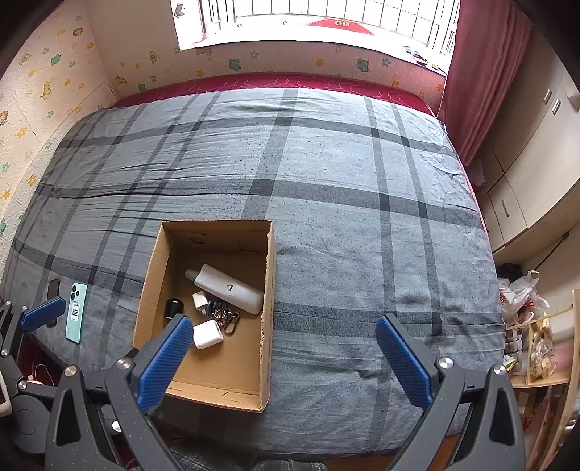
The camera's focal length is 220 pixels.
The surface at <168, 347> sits 87 millimeters from the camera.
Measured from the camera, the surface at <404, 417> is 295 millimeters away.
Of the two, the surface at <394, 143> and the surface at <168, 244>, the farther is the surface at <394, 143>.
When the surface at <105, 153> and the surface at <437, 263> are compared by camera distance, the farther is the surface at <105, 153>.
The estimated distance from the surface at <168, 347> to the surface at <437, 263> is 535 millimeters.
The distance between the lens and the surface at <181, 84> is 931 millimeters.
